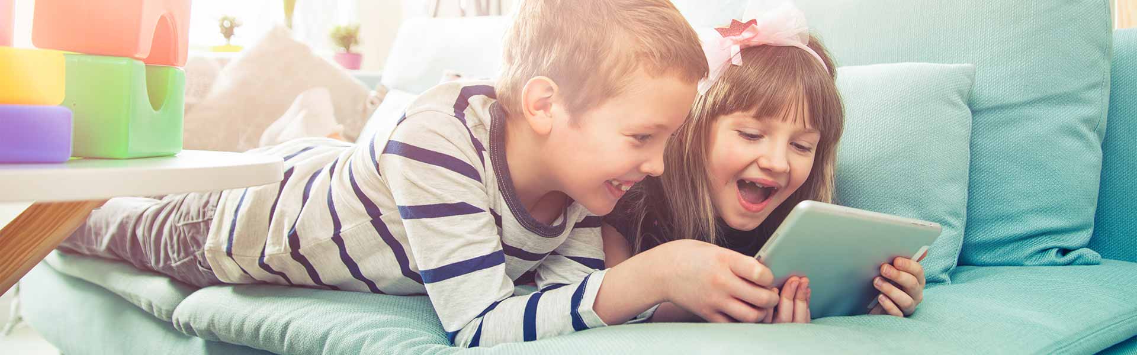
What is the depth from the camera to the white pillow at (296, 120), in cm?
193.4
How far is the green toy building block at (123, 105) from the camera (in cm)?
69.4
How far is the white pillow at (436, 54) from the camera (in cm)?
199.5
